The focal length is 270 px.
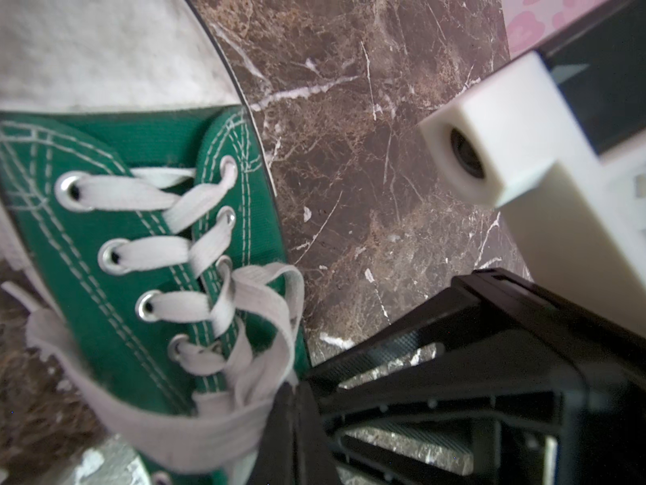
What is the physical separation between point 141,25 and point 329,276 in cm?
14.1

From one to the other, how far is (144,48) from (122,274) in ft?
0.200

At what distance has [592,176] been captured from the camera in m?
0.075

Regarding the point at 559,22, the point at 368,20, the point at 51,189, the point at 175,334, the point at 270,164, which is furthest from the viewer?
the point at 559,22

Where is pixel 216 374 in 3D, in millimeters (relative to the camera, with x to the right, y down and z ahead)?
(-35, 40, 84)

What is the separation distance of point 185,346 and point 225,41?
139 mm

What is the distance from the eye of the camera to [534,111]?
7.4cm

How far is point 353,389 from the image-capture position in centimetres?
9.7

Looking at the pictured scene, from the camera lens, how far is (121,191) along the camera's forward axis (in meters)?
0.067

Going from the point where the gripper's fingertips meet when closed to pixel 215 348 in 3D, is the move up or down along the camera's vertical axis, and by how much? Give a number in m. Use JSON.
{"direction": "up", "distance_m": 0.018}

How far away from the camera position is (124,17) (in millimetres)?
69

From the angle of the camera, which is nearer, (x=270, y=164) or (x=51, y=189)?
(x=51, y=189)

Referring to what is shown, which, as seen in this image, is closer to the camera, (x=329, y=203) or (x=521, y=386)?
(x=521, y=386)

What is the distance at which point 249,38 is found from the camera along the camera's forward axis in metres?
0.144

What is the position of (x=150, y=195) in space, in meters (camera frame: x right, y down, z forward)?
(-0.049, -0.013, 0.072)

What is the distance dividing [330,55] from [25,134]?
0.587ft

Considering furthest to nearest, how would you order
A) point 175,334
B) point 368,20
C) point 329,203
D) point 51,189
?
1. point 368,20
2. point 329,203
3. point 175,334
4. point 51,189

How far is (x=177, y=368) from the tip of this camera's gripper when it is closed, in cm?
3.8

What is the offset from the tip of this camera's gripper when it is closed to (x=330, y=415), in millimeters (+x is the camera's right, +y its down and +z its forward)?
(14, 5, 1)

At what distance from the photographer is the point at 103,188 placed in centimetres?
6.4

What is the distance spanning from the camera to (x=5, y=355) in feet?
0.246

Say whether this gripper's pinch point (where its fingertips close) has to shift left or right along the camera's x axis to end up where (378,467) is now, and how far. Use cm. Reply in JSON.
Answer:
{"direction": "right", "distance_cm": 3.1}

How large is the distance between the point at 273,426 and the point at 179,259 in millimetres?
52

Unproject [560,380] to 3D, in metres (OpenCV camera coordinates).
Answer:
(0.059, 0.032, 0.076)

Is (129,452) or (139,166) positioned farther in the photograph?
(129,452)

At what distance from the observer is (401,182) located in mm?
238

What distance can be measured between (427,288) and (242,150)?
0.212 metres
